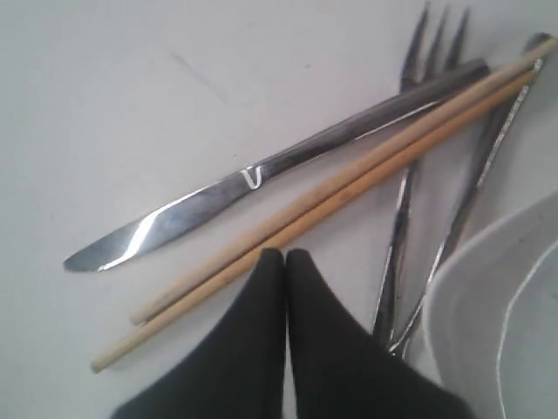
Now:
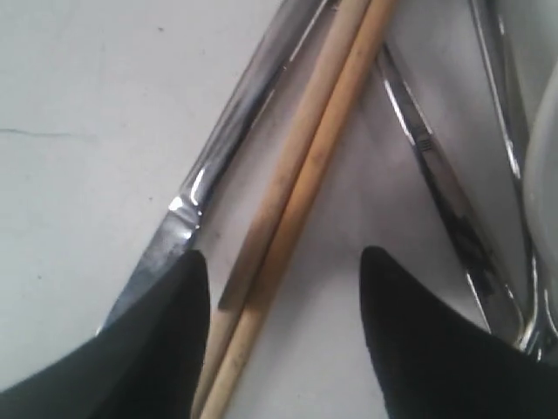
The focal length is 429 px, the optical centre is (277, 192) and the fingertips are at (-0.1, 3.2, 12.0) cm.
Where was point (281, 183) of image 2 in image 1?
[316, 196]
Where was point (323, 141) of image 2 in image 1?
[352, 190]
